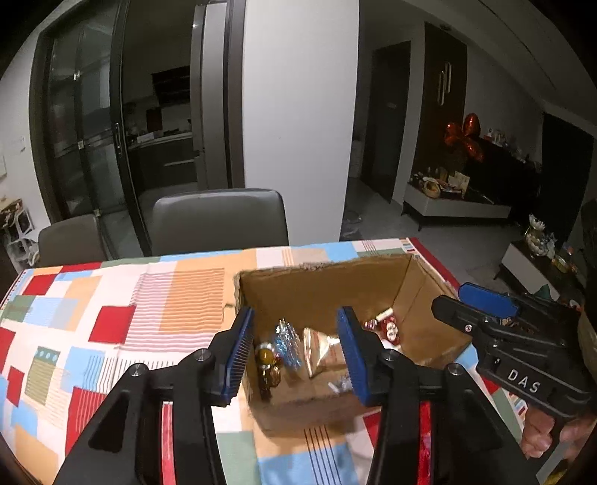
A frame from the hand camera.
the point at (138, 125)/the point at (307, 94) closer to camera	the point at (307, 94)
the point at (268, 211) observed depth	0.57 meters
line length the point at (178, 301) to the point at (393, 124)	2.89 meters
the point at (393, 217) ↔ the point at (452, 210) distance	0.69 meters
camera-to-point at (178, 301) distance	0.39 meters
